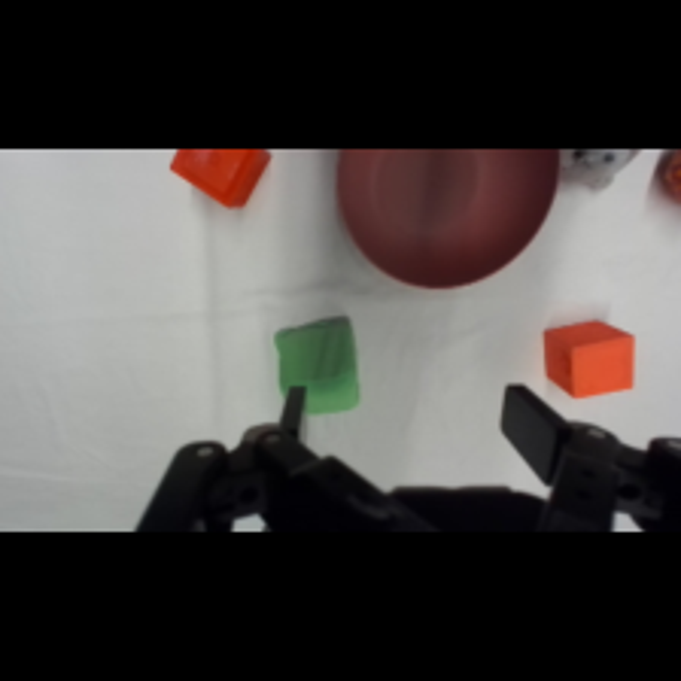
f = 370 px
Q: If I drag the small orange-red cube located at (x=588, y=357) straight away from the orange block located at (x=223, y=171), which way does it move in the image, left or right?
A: right
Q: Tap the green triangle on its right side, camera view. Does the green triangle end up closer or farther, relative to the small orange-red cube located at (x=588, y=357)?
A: farther
